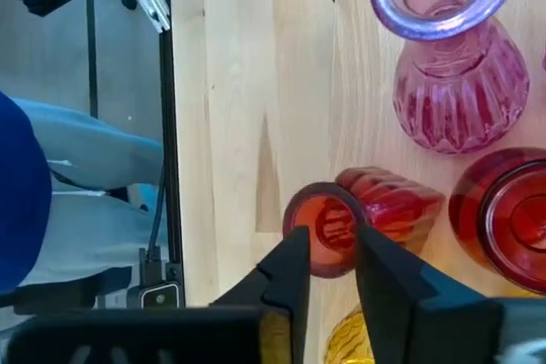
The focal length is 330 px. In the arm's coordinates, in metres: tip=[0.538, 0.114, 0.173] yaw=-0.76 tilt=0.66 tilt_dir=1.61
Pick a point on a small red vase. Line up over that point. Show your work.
Small red vase: pixel (360, 214)
Spot straight below the gripper: (344, 236)
Offset right in the image ≈ 0.007 m
Offset up in the image ≈ 0.008 m
Image right, in the arm's axes = (cos(yaw), sin(yaw)) = (cos(-0.76), sin(-0.76)) = (0.725, -0.689)
Image up, in the arm's axes = (-sin(yaw), cos(yaw)) = (0.689, 0.725)
Move = offset right × image right + offset up × image up = 0.007 × (0.725, -0.689) + 0.008 × (0.689, 0.725) = (0.011, 0.001) m
Goal = tip + move = (0.538, 0.114) + (0.011, 0.001) = (0.549, 0.115) m
Length of the move = √(0.011² + 0.001²) = 0.011 m
Already lined up (within 0.02 m)? 0.011 < 0.02, so yes
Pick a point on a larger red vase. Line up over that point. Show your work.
Larger red vase: pixel (539, 221)
Spot straight below the gripper: (344, 236)
Offset right in the image ≈ 0.061 m
Offset up in the image ≈ 0.006 m
Image right, in the arm's axes = (cos(yaw), sin(yaw)) = (cos(-0.76), sin(-0.76)) = (0.725, -0.689)
Image up, in the arm's axes = (-sin(yaw), cos(yaw)) = (0.689, 0.725)
Move = offset right × image right + offset up × image up = 0.061 × (0.725, -0.689) + 0.006 × (0.689, 0.725) = (0.048, -0.038) m
Goal = tip + move = (0.538, 0.114) + (0.048, -0.038) = (0.586, 0.076) m
Length of the move = √(0.048² + (-0.038)²) = 0.061 m
Already lined up (within 0.02 m)? 0.061 ≥ 0.02, so no
